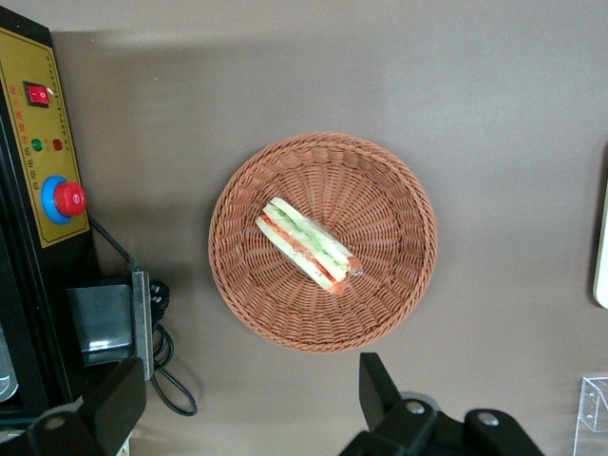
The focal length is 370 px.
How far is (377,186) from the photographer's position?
0.502m

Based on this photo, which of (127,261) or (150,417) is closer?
(127,261)

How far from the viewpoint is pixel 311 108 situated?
48.9 cm

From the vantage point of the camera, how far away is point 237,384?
22.76 inches

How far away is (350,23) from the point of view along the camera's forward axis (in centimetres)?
46.8

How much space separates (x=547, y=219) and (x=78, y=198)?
627 mm

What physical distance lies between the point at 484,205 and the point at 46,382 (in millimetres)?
593

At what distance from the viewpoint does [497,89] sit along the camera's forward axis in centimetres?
48.6

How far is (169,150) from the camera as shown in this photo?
49.9 cm

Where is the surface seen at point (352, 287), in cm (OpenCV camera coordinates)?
(6.6, 7.8, 53.0)

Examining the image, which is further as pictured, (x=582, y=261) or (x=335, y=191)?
(x=582, y=261)

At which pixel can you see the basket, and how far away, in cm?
[380,305], 51.5 cm

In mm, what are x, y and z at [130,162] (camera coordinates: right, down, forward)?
(-241, -96, 502)

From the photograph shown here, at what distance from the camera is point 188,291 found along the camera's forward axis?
543 millimetres

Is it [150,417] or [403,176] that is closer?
[403,176]

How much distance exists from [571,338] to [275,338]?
1.499 ft

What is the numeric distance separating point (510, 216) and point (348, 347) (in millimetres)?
296

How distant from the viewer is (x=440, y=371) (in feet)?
1.891
